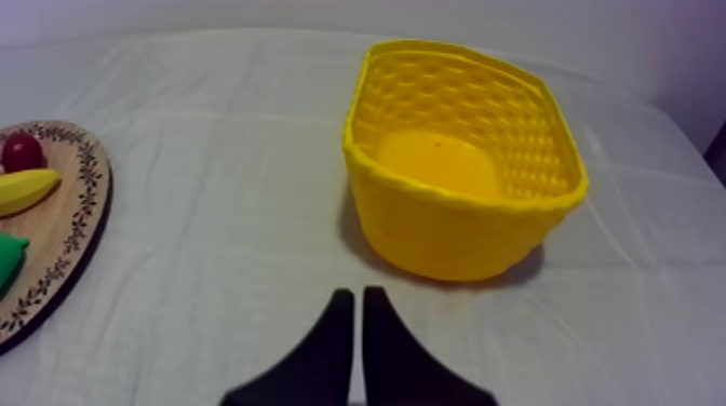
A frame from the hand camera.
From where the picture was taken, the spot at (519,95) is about 15.6 in away.
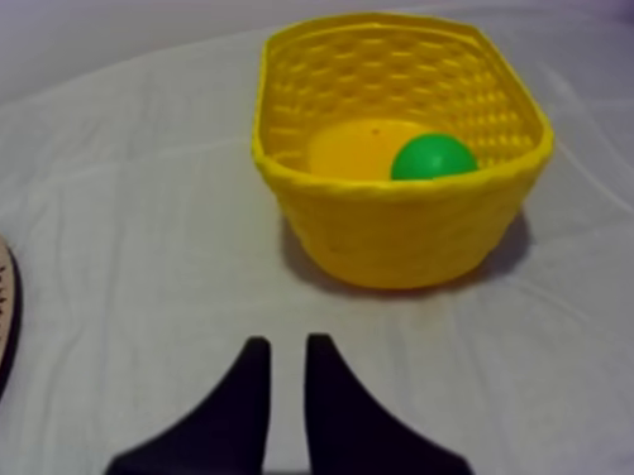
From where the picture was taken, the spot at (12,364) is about 11.3 in away.
